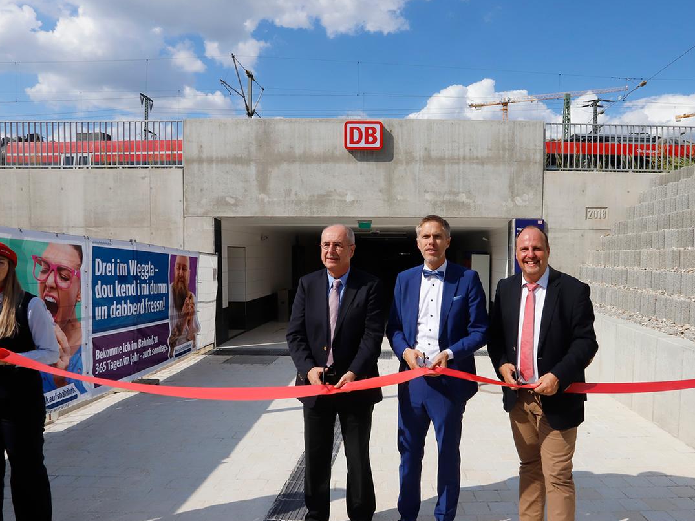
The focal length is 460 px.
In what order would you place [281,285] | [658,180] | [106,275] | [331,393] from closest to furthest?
[331,393] < [106,275] < [658,180] < [281,285]

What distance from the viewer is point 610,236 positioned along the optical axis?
906 centimetres

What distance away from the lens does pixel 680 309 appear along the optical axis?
5.50 m

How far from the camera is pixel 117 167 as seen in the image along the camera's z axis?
10094 mm

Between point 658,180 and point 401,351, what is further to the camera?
point 658,180

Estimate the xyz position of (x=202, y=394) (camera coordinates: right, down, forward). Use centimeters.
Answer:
(-94, 88, 313)

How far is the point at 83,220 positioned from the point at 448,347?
9687 millimetres

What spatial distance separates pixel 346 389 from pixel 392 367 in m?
5.61

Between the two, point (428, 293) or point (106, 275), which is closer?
point (428, 293)

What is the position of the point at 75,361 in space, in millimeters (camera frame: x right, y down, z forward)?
(-2829, 1057, 5142)

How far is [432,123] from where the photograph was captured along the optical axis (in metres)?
9.46

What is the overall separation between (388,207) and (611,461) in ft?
21.4

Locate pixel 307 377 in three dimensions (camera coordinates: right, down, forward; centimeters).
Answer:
(-24, 71, 284)

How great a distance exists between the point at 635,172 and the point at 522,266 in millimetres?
8783

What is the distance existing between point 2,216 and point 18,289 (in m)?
9.34

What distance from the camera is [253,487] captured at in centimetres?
369

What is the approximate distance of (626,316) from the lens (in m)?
6.84

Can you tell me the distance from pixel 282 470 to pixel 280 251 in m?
11.3

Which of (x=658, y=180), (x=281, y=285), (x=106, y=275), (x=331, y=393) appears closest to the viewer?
(x=331, y=393)

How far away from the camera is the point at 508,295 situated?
262 cm

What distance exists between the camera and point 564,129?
9.51 m

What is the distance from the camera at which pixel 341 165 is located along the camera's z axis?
9569 millimetres
